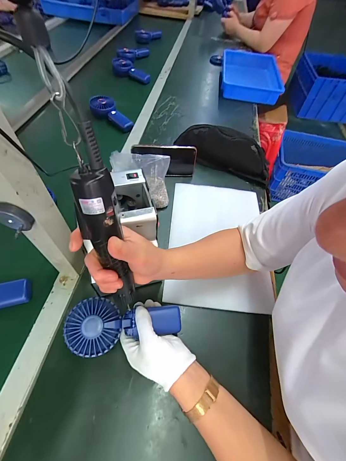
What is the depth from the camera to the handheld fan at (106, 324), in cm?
35.2
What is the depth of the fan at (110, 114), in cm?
73.8
